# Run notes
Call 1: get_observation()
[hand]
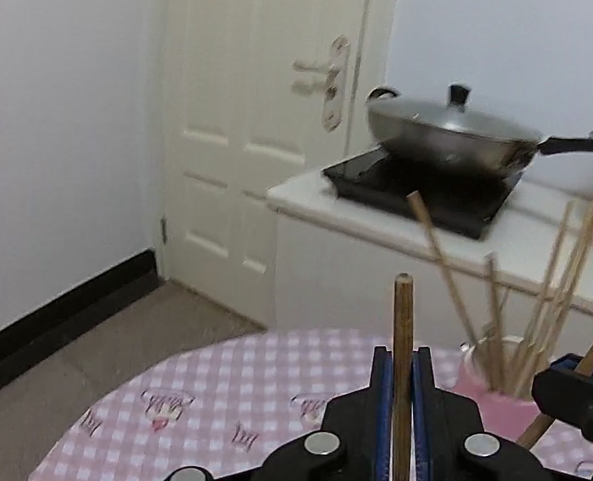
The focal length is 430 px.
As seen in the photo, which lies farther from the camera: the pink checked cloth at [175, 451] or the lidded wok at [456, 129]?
lidded wok

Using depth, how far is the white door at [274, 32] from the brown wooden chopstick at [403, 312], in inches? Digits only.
47.9

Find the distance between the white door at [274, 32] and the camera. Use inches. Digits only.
45.3

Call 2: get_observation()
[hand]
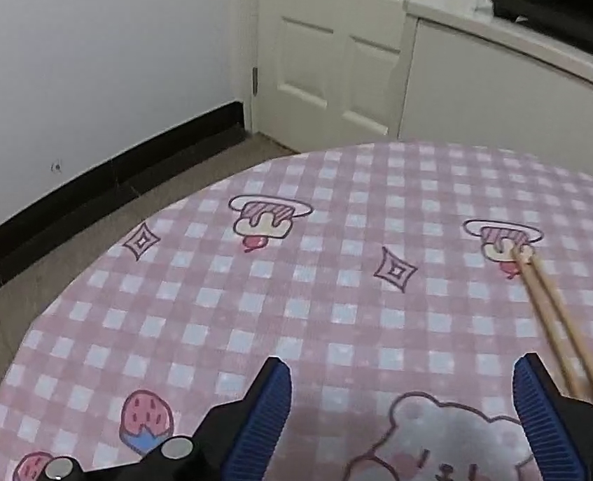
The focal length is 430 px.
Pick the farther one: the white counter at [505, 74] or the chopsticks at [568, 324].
white counter

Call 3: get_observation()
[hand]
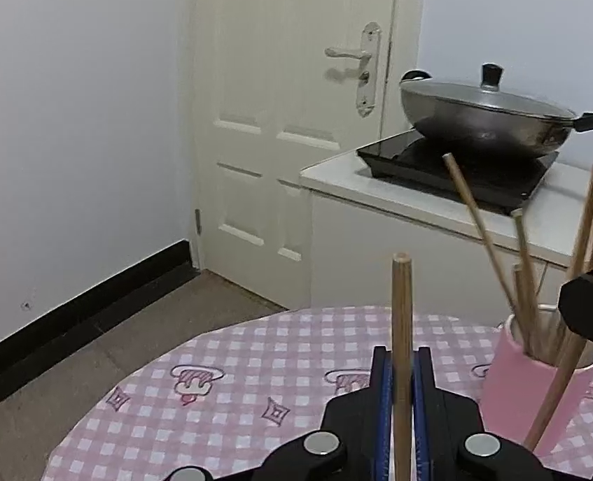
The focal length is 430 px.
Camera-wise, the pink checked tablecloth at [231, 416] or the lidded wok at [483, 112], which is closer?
pink checked tablecloth

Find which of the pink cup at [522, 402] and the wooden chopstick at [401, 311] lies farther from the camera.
pink cup

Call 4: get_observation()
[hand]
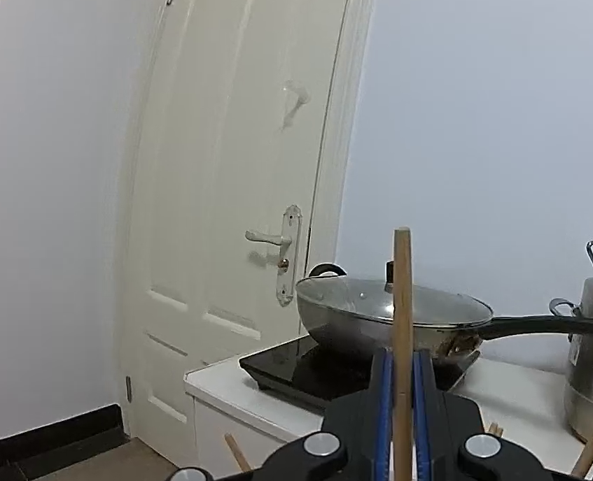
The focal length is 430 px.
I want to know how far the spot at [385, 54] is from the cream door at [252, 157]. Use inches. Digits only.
17.7

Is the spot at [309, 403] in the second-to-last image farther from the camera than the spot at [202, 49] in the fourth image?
no

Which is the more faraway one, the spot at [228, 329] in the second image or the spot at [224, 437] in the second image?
spot at [228, 329] in the second image

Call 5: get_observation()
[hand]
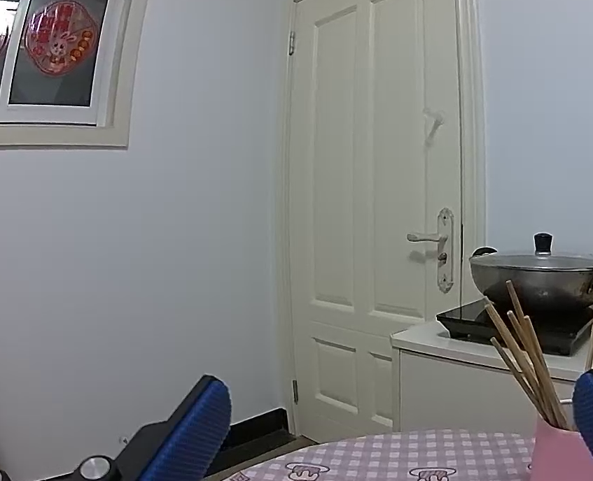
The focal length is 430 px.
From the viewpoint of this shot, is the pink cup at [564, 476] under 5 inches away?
no

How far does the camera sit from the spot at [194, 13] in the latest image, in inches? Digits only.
64.0

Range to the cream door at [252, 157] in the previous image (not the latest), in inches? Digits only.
46.3

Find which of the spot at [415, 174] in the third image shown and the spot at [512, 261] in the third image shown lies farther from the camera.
spot at [415, 174] in the third image shown

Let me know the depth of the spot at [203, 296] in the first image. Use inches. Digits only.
69.5

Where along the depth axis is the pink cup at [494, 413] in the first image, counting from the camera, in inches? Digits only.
10.5

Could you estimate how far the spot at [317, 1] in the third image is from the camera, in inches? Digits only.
42.9

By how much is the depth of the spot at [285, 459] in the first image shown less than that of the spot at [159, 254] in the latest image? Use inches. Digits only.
60.3

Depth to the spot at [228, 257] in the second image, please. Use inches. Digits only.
9.7

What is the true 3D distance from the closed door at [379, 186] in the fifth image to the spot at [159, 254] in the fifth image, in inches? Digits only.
33.7

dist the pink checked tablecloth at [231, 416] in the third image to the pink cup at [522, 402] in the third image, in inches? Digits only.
9.4

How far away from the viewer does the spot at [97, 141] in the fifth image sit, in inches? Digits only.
57.0

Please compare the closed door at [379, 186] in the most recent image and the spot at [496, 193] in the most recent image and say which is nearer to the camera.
spot at [496, 193] in the most recent image

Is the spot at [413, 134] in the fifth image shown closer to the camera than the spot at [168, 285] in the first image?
yes

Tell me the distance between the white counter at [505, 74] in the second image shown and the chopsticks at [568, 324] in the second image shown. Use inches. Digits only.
14.0

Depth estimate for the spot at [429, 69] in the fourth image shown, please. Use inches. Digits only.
34.7

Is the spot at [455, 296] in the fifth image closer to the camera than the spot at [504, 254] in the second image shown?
no

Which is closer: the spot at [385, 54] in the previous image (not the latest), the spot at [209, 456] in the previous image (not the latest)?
spot at [209, 456] in the previous image (not the latest)

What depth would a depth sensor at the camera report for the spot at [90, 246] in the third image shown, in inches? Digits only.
60.2

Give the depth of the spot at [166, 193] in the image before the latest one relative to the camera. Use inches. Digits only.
55.4

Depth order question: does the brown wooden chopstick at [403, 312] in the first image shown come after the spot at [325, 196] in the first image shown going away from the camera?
no

